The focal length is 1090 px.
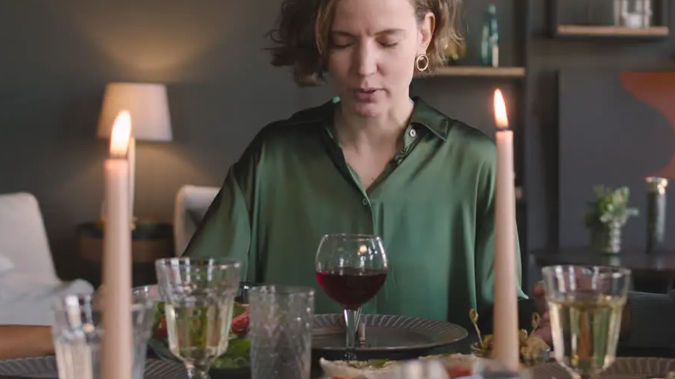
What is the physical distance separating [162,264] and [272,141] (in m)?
1.09

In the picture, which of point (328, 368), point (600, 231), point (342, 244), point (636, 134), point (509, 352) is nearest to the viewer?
point (509, 352)

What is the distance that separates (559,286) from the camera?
44.8 inches

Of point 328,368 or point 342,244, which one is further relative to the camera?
point 342,244

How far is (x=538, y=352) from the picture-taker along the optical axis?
140 centimetres

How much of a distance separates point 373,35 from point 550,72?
4.17m

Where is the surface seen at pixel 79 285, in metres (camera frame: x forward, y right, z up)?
(4.99, -1.18, -0.44)

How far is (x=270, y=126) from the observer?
7.66 feet

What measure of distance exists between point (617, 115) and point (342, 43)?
13.9 feet

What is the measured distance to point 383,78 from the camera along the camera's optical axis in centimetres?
212

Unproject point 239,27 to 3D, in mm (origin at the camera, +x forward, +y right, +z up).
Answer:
(6107, -552, 911)

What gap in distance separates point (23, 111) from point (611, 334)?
17.8ft

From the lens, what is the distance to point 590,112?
6.05m

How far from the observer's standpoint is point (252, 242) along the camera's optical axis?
229 cm

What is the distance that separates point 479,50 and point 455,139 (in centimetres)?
377

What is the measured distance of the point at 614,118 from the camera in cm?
605

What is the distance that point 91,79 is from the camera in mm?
6099

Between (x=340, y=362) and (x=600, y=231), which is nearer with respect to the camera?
(x=340, y=362)

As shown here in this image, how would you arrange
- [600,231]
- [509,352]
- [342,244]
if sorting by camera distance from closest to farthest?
1. [509,352]
2. [342,244]
3. [600,231]

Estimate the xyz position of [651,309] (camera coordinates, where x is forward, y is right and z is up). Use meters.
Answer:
(1.58, 0.46, -0.18)

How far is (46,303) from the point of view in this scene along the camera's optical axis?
446 centimetres

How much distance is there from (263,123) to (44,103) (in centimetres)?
123
